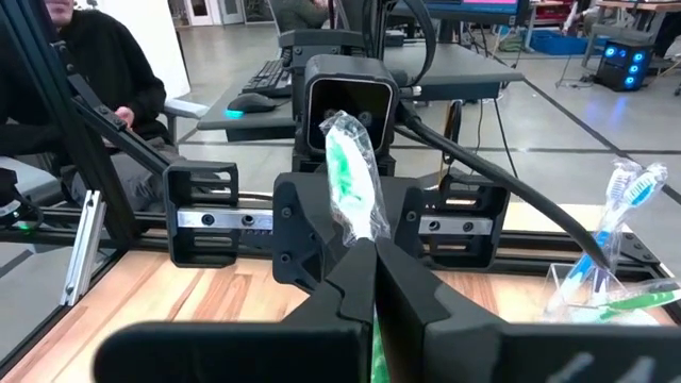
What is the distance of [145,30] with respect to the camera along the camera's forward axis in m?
3.40

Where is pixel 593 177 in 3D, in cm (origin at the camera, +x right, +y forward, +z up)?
(173.9, 235.8, 10.8)

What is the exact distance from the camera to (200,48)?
16.653 feet

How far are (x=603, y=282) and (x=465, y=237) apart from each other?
0.25 metres

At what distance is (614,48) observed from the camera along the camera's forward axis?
383.0 centimetres

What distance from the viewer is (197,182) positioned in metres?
0.18

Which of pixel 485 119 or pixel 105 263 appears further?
pixel 485 119

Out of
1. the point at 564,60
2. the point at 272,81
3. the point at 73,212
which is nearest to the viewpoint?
the point at 73,212

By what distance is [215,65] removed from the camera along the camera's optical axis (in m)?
4.41

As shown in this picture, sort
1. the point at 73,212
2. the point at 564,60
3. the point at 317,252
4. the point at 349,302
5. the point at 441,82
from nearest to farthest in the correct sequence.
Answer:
the point at 349,302
the point at 317,252
the point at 73,212
the point at 441,82
the point at 564,60

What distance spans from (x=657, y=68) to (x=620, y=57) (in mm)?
613

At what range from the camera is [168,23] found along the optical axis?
12.066 feet

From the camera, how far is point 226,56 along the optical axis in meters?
4.72

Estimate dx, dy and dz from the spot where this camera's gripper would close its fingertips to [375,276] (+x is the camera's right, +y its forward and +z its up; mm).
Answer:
(-2, -28, -1)

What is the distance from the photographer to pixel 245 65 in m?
4.33

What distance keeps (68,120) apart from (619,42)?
197.48 inches

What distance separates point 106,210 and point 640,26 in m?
5.28

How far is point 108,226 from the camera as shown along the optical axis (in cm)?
51.2

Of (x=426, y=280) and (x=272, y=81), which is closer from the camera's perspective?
(x=426, y=280)

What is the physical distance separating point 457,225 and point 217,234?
132 millimetres

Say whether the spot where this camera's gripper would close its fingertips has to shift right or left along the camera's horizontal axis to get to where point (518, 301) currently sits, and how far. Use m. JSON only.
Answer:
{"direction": "right", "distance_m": 0.208}

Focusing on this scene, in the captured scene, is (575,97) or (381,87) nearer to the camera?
(381,87)

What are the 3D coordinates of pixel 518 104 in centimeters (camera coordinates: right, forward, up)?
(192.9, 372.2, 95.4)

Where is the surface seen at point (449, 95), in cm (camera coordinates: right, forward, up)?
(27.4, 86.8, 24.6)

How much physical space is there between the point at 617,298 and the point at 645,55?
4683 mm

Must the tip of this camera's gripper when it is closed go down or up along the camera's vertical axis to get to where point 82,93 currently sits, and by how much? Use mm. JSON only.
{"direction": "up", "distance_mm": 138}

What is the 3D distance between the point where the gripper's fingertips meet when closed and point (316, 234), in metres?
0.04
